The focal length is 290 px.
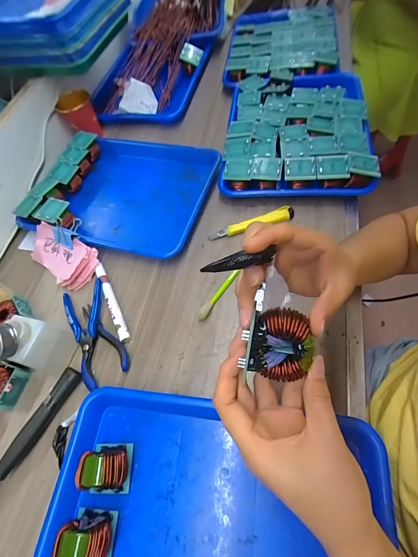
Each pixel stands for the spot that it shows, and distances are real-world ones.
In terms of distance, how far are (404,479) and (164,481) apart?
25.6 centimetres

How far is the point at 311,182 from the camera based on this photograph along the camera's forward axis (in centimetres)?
45.4

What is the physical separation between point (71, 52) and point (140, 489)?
68.7 centimetres

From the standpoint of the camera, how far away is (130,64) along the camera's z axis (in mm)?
748

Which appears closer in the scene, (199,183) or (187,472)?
(187,472)

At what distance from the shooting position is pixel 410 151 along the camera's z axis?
1440 mm

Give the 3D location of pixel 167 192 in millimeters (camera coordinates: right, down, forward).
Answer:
(-77, -160, 540)

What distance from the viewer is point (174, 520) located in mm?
299

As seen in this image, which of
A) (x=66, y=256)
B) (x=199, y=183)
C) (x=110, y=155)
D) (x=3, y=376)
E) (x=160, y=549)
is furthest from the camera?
(x=110, y=155)

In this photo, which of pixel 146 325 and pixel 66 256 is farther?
pixel 66 256

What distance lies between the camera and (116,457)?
304 mm

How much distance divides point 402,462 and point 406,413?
0.169 feet

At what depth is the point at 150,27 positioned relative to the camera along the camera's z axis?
786mm

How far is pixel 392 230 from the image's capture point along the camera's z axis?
1.217 feet

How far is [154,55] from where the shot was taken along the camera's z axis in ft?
2.428

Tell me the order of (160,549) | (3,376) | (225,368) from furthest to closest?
1. (3,376)
2. (160,549)
3. (225,368)

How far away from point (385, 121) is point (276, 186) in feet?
2.744

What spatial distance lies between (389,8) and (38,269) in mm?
1158

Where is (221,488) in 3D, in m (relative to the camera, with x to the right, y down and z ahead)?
(0.013, 0.222, 0.307)

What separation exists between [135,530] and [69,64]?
71.8 cm

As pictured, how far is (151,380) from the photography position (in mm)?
373

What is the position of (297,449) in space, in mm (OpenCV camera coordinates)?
(54, 105, 177)

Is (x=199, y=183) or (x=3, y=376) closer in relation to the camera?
(x=3, y=376)
